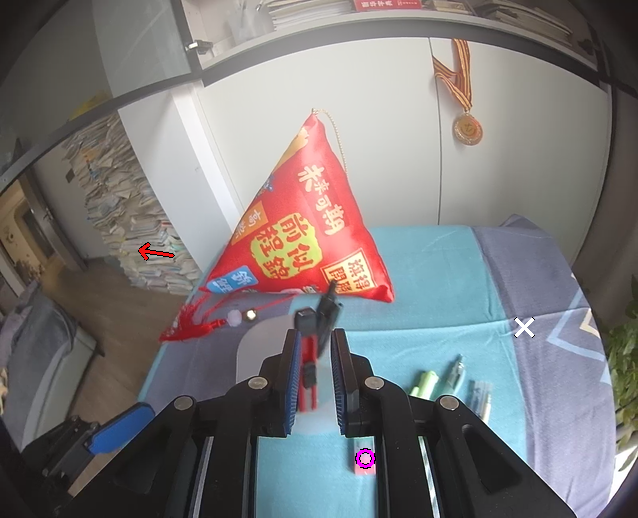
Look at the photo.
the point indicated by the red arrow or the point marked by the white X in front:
the point marked by the white X
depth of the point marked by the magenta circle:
150 mm
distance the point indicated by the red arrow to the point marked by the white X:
1417 mm
